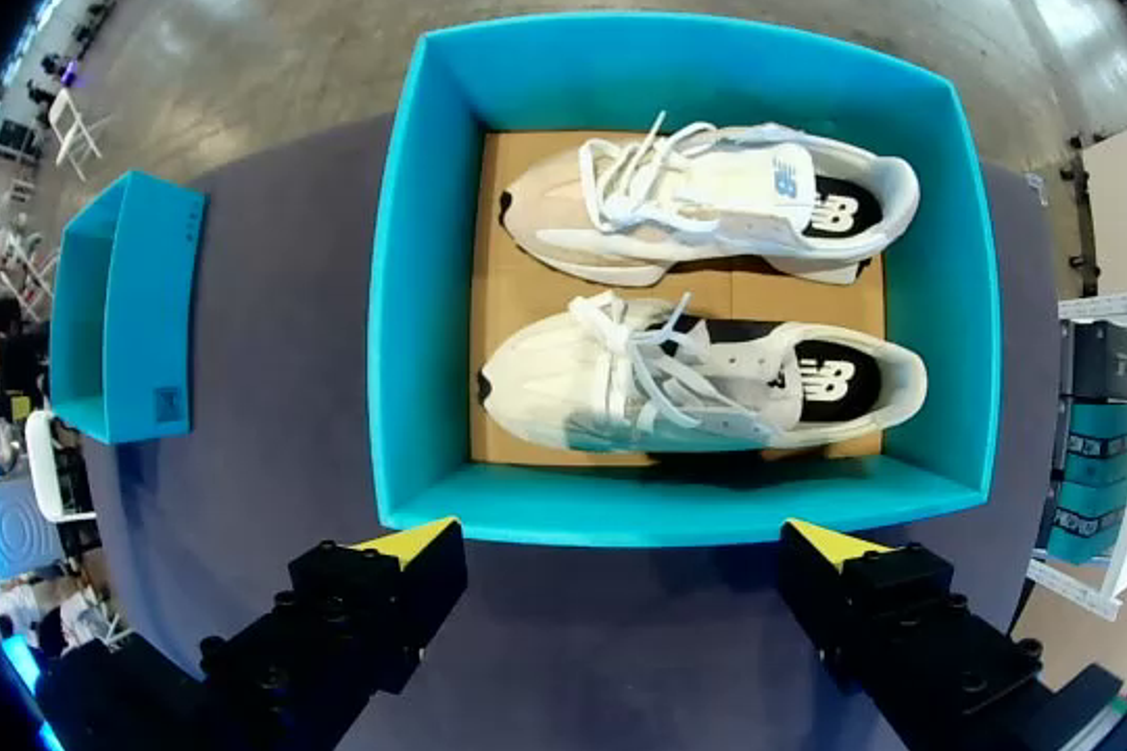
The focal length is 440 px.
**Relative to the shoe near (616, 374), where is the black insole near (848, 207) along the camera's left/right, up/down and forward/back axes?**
17.5 centimeters to the right / 12.6 centimeters up / 3.5 centimeters forward

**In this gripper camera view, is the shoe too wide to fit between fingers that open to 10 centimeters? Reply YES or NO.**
NO

